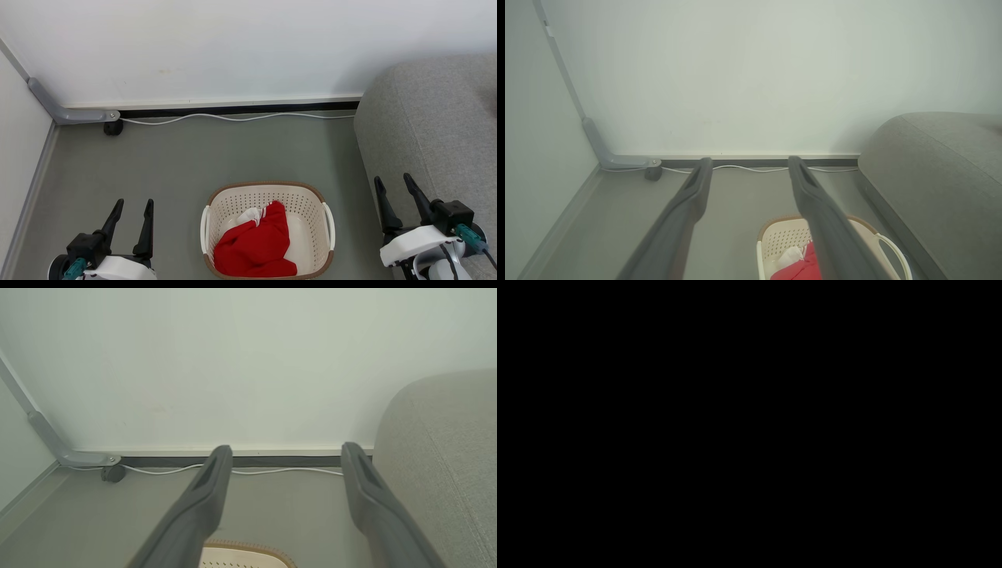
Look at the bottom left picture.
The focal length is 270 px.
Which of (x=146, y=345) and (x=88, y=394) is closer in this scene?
(x=146, y=345)

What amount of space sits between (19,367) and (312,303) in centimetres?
81.0

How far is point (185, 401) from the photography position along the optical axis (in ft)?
2.50

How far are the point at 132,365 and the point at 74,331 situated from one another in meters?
0.15

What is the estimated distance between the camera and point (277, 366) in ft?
2.08

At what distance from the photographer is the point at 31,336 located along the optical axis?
74.1 centimetres

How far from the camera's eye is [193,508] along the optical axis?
8.1 cm

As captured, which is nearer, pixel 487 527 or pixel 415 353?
pixel 487 527

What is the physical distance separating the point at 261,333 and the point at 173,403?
31.9cm

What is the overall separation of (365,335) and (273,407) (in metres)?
0.28

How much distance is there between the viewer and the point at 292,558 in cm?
57.3

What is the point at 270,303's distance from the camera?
1.819ft

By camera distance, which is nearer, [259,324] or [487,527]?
[487,527]

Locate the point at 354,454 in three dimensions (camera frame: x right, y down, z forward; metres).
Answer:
(0.038, 0.009, 0.094)

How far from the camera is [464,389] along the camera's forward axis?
1.143ft

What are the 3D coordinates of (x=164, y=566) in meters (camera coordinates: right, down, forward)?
(-0.019, 0.032, 0.065)

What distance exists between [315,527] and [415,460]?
0.36 meters

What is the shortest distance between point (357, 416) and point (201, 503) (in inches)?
25.74

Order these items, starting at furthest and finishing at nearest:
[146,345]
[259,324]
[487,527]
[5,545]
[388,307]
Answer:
[5,545] > [146,345] > [259,324] > [388,307] > [487,527]

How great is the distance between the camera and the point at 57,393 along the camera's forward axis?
842 millimetres

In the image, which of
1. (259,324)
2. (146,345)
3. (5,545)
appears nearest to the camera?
(259,324)

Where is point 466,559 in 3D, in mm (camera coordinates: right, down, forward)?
(183, 111, 205)

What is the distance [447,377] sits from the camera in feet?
1.32
